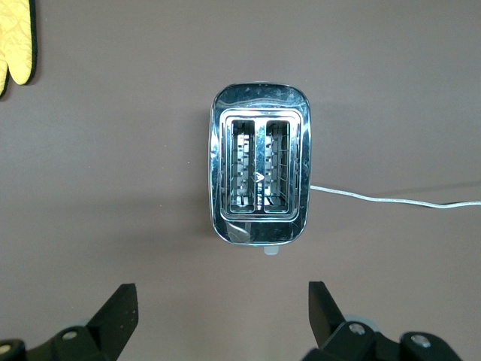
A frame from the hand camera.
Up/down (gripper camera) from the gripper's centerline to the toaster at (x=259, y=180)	up
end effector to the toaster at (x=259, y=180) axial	28.6 cm
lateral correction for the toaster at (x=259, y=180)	right
